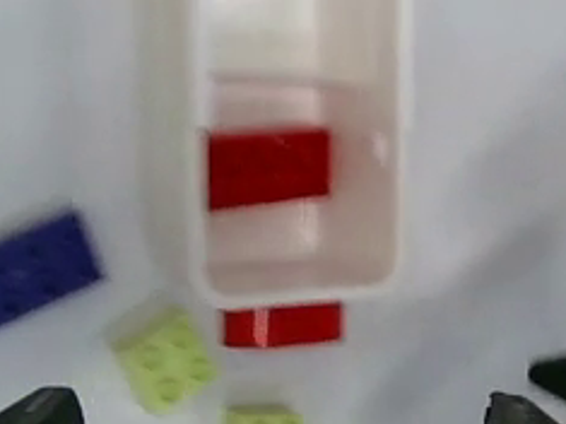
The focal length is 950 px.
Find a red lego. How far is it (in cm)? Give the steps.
Pixel: (258, 167)
Opposite edges: (267, 131), (271, 203)
Size in pixels = sqrt((271 - 267)^2 + (203 - 131)^2) = 72 px
Physical size ≈ 3.0 cm
Distance from the camera = focal length * physical size / size in pixels = 950 * 3.0 / 72 = 39.6 cm
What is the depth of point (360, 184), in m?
0.41
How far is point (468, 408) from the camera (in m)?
0.51
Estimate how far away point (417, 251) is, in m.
0.48
